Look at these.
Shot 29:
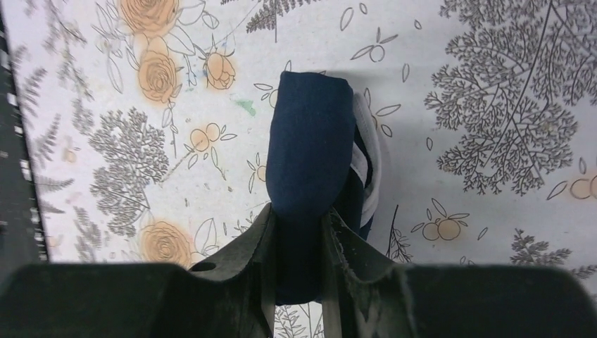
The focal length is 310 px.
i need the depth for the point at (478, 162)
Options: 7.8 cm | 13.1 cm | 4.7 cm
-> 13.1 cm
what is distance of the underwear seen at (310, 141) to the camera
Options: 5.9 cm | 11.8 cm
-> 11.8 cm
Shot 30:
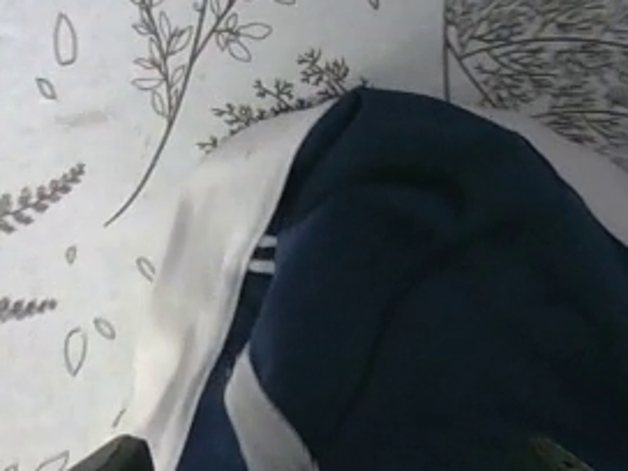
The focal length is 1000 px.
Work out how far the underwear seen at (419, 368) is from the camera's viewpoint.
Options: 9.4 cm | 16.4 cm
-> 16.4 cm
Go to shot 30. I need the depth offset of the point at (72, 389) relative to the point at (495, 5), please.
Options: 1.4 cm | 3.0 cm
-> 3.0 cm
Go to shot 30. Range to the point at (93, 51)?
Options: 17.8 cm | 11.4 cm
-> 17.8 cm
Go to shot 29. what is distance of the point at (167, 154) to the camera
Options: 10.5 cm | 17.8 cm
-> 17.8 cm
